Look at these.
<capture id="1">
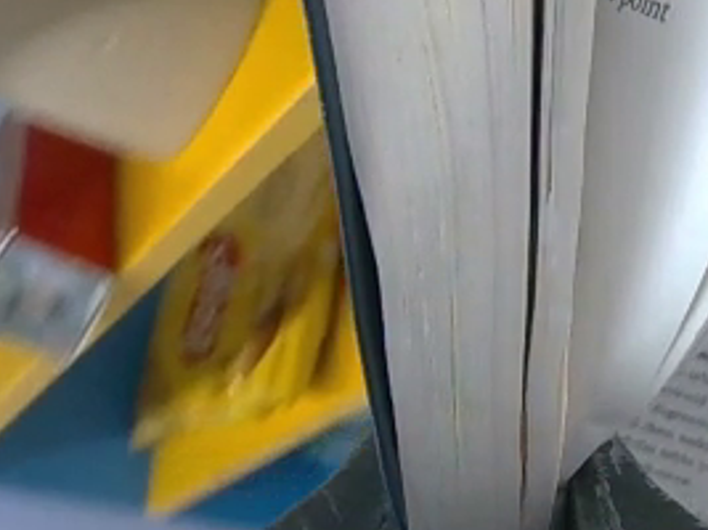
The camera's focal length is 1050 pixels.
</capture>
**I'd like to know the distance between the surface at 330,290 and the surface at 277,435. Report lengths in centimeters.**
8.9cm

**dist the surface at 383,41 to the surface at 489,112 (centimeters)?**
1.2cm

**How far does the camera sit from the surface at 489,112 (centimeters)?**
9.7cm

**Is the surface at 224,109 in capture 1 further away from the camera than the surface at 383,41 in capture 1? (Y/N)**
Y

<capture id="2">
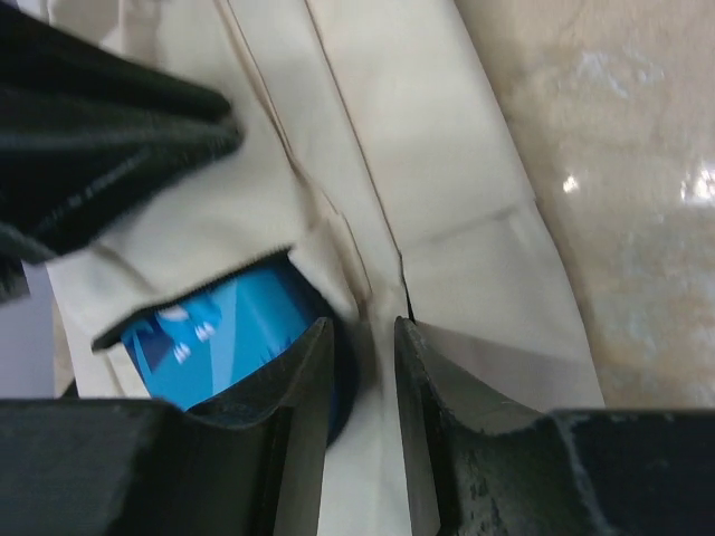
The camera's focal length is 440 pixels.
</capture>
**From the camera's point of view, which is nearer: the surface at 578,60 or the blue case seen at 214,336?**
The surface at 578,60

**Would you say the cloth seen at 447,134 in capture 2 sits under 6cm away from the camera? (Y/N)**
N

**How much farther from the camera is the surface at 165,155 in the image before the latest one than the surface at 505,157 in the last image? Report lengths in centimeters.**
25.3cm

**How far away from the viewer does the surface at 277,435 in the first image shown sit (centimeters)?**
55.4cm

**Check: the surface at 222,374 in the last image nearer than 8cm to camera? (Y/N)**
N

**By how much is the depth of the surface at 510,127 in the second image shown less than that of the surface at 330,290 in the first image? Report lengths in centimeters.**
37.0cm

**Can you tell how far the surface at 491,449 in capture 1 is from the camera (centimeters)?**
10.2cm

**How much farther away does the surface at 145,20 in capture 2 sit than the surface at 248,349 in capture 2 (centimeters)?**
3.0cm

